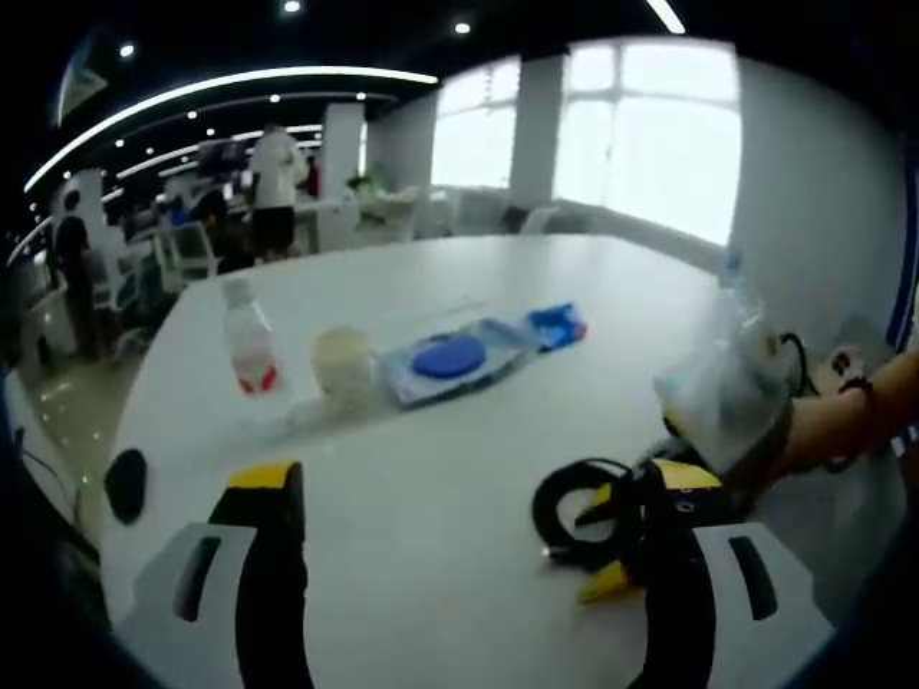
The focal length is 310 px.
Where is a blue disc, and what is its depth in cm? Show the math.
Position in the image: (453, 356)
Opposite edges: (412, 369), (485, 345)
Size in pixels = √((485 − 412)² + (369 − 345)²) = 77 px
True size ≈ 11.0 cm
Distance = focal length × true size ÷ size in pixels = 310 × 11.0 ÷ 77 = 44.3 cm
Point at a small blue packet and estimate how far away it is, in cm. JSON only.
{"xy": [557, 326], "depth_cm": 52.5}
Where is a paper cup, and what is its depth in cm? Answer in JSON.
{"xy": [343, 366], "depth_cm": 28.9}
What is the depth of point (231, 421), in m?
0.27
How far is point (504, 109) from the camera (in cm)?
281.7
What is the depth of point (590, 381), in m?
0.41
